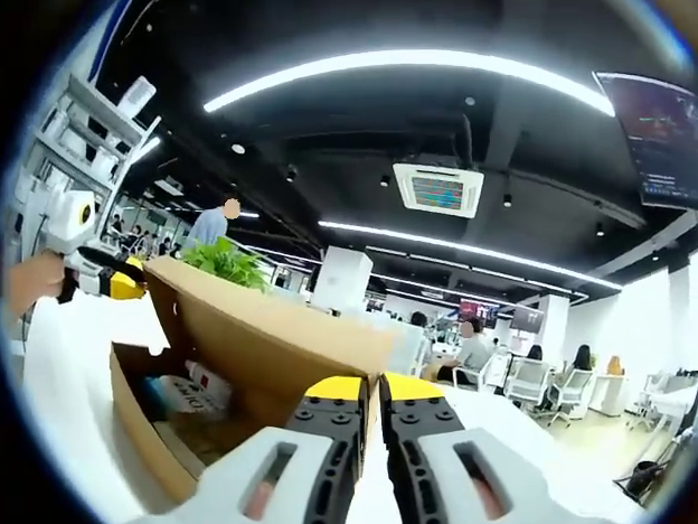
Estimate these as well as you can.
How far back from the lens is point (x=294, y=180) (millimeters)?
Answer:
About 3556 mm.
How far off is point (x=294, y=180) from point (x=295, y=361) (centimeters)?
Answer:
About 372.6 cm.
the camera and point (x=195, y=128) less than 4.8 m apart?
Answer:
Yes.
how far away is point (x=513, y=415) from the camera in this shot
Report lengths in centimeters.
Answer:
About 50.8 cm.
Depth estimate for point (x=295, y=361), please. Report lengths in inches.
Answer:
About 7.8 in.
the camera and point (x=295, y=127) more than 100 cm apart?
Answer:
Yes.
